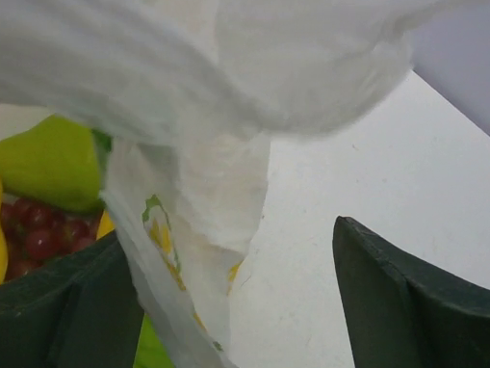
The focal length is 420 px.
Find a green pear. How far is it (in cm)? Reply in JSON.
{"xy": [43, 159], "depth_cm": 24.8}
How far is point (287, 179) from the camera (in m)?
0.39
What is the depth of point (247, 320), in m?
0.31
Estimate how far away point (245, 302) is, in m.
0.32
